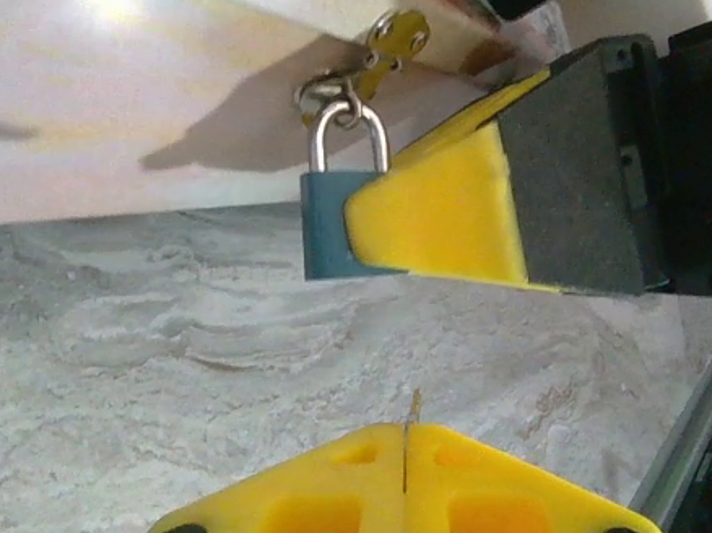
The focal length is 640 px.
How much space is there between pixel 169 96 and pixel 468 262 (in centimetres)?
6.8

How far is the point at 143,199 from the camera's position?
14.8cm

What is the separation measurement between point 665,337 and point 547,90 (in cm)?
44.8

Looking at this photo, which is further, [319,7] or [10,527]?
[10,527]

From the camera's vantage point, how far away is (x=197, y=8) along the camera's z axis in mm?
102

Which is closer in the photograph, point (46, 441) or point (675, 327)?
point (46, 441)

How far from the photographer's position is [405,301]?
0.309 meters

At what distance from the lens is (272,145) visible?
0.159m

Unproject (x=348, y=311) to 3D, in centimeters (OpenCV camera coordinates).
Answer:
(-0.3, 1.9, 28.1)

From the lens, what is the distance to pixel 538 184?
136 mm

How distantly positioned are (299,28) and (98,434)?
0.138 meters

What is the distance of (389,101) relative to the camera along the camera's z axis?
16.3cm

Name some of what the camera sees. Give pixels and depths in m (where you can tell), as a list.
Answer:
- padlock (329, 225): 0.139 m
- key (413, 405)

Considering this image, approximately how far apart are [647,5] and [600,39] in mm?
35

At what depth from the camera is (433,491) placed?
0.072 metres

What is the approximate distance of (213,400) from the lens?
225 mm

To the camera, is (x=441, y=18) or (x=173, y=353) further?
(x=173, y=353)

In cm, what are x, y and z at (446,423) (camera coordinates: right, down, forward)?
(4.2, 7.3, 30.1)
